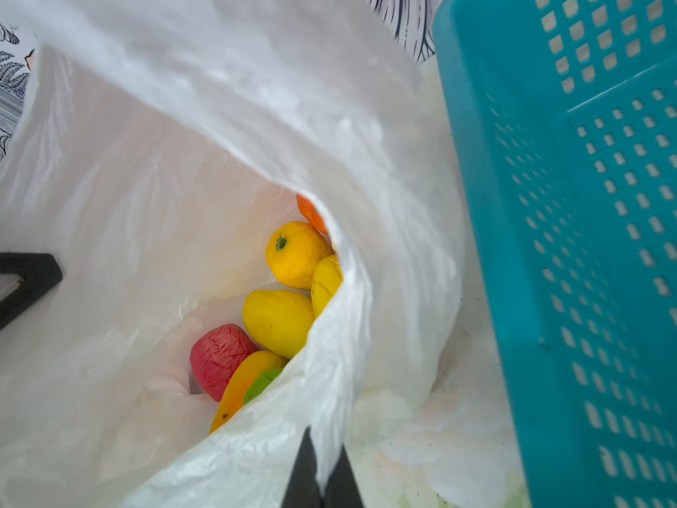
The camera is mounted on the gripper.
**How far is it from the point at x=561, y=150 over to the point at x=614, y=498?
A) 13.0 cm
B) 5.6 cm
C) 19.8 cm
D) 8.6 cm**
C

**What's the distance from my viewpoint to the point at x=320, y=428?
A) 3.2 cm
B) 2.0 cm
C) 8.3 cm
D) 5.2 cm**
C

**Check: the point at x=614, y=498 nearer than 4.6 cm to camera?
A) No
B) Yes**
A

